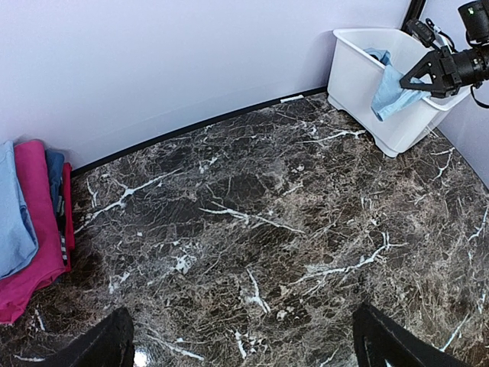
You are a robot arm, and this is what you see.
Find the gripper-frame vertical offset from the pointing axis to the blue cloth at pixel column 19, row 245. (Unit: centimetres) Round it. 8 centimetres down
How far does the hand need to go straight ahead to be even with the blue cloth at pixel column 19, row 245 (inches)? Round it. approximately 5 inches
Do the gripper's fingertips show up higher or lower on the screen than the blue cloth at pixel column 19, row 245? lower
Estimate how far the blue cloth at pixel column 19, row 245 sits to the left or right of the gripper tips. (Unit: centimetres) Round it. 27 centimetres to the left
